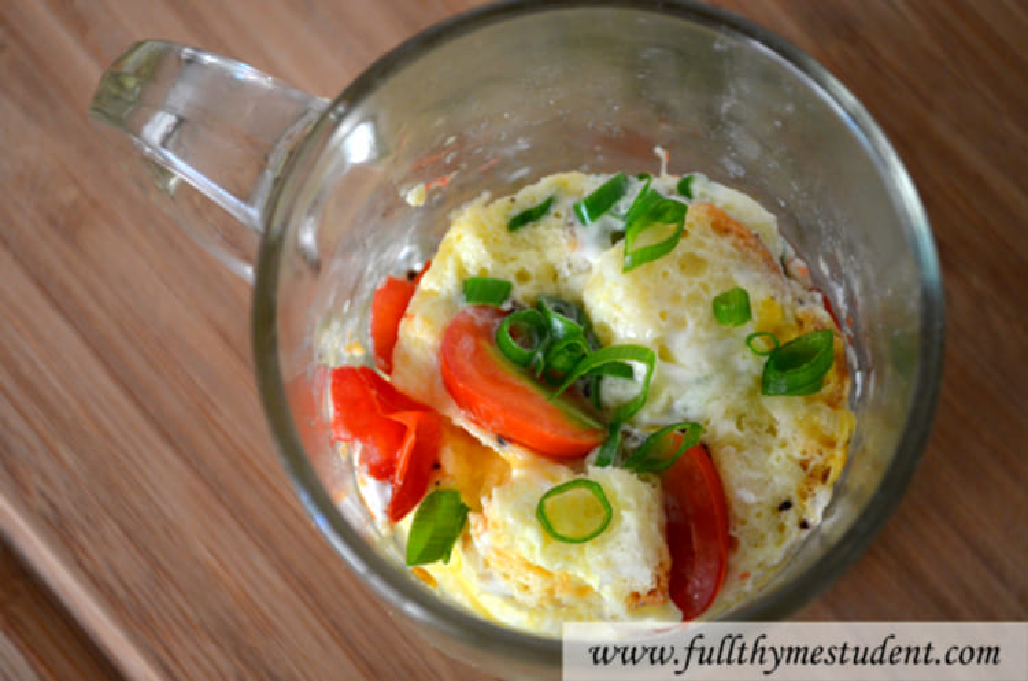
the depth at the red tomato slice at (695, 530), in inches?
around 7.7 inches
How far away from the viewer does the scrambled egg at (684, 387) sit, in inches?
around 7.8 inches
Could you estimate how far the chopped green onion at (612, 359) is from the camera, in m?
around 0.195 meters
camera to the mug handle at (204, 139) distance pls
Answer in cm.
around 20.4 centimeters
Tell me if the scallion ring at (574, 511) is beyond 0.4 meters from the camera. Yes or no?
no
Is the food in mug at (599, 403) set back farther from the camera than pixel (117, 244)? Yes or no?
no
